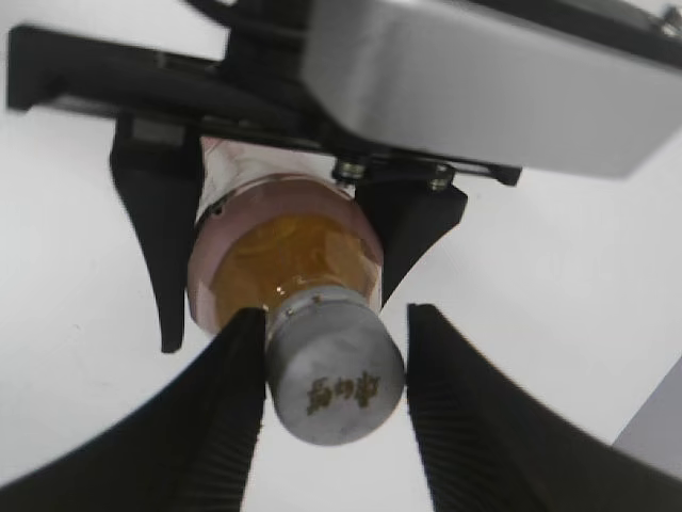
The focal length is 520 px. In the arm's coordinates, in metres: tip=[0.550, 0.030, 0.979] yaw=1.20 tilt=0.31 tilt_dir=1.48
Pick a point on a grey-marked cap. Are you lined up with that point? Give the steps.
Grey-marked cap: at (336, 379)
Spot straight below the gripper: (338, 346)
Offset right in the image ≈ -0.007 m
Offset up in the image ≈ 0.004 m
Image right, in the arm's axes = (cos(yaw), sin(yaw)) = (cos(1.20), sin(1.20)) = (0.362, 0.932)
Image up, in the arm's axes = (-sin(yaw), cos(yaw)) = (-0.932, 0.362)
Move = offset right · image right + offset up · image up = -0.007 · (0.362, 0.932) + 0.004 · (-0.932, 0.362) = (-0.006, -0.005) m
Goal = tip + move = (0.550, 0.030) + (-0.006, -0.005) = (0.544, 0.025) m
Distance to move = √((-0.006)² + (-0.005)²) = 0.008 m
Lined up (within 0.02 m)? 0.008 < 0.02, so yes
